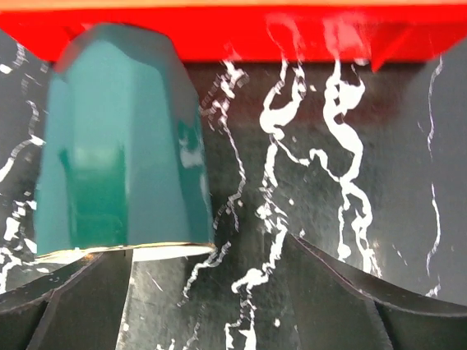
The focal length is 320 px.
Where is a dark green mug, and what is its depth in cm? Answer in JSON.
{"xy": [122, 156], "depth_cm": 12.5}
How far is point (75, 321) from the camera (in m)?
0.088
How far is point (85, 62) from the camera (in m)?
0.138
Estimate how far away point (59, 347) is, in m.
0.079
